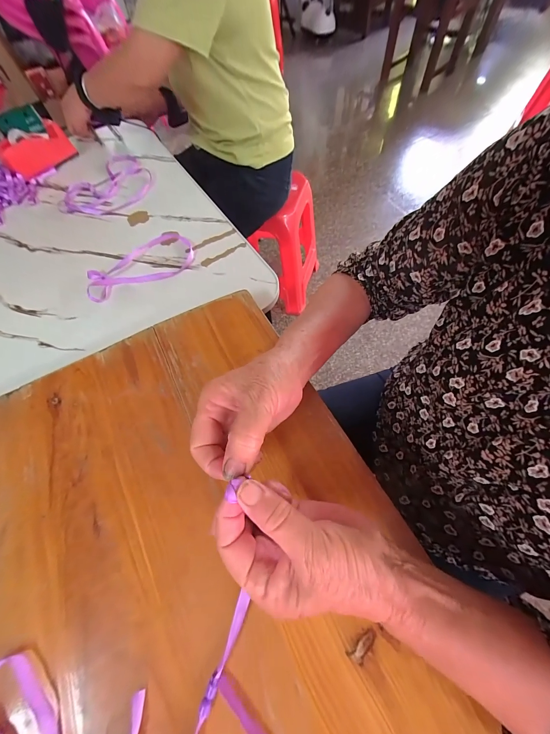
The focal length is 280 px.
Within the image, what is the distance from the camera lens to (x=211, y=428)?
0.208 meters

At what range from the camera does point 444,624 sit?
17.4 centimetres

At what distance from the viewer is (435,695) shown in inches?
8.11

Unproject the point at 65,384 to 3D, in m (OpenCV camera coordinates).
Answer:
(-0.263, 0.021, 0.347)

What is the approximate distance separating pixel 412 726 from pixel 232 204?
1092 mm

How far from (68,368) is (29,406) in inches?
2.35

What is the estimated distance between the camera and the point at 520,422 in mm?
208

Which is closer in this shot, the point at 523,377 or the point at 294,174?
the point at 523,377

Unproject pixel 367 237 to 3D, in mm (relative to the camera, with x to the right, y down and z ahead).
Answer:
(503, -707, 1504)

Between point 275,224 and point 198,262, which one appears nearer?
point 198,262

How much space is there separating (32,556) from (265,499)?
0.853 feet

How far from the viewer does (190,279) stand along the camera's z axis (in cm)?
47.8

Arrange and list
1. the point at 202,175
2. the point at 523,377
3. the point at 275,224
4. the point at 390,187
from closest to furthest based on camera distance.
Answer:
the point at 523,377
the point at 202,175
the point at 275,224
the point at 390,187

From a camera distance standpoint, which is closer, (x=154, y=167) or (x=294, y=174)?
(x=154, y=167)

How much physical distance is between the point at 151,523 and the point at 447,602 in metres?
0.250

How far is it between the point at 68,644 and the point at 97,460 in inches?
5.86

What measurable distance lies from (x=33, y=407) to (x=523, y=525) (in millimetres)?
509

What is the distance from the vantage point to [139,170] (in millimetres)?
646

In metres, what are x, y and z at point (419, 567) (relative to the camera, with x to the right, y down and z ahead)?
(0.103, 0.142, 0.195)

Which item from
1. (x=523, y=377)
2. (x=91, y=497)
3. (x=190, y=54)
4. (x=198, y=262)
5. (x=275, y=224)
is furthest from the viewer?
(x=275, y=224)

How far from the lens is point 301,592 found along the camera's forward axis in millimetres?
161

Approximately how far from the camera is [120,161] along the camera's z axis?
0.674 m

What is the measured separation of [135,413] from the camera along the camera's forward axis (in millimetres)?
321
